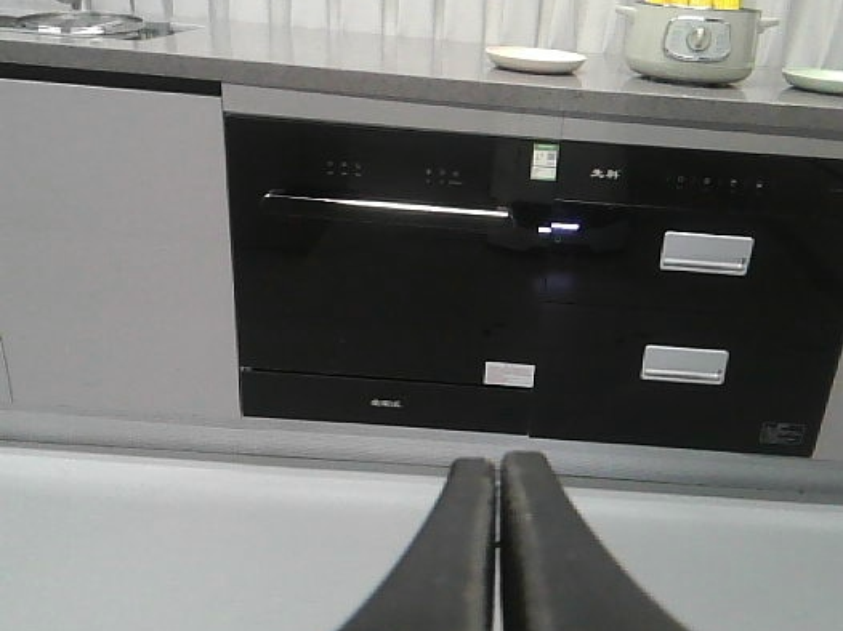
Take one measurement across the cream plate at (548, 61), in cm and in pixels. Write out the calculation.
Actual size: about 17.4 cm
Opposite edges: (488, 56), (581, 64)
Apparent size = sqrt((581 - 488)^2 + (64 - 56)^2) = 93 px
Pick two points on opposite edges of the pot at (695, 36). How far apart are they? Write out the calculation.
Actual size: about 12.5 cm
Opposite edges: (692, 82), (697, 9)
Apparent size = sqrt((697 - 692)^2 + (82 - 9)^2) = 73 px
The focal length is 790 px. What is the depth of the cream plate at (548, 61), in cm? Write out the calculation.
Distance from the camera = focal length * actual size / apparent size = 790 * 17.4 / 93 = 147.8 cm
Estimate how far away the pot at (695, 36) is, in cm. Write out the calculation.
Distance from the camera = focal length * actual size / apparent size = 790 * 12.5 / 73 = 135.3 cm
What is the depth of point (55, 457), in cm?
163.8
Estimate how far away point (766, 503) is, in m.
1.676
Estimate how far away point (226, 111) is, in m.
1.377
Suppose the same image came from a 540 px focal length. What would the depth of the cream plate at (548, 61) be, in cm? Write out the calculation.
Distance from the camera = focal length * actual size / apparent size = 540 * 17.4 / 93 = 101.0 cm
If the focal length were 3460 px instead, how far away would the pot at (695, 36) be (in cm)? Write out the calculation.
Distance from the camera = focal length * actual size / apparent size = 3460 * 12.5 / 73 = 592.5 cm
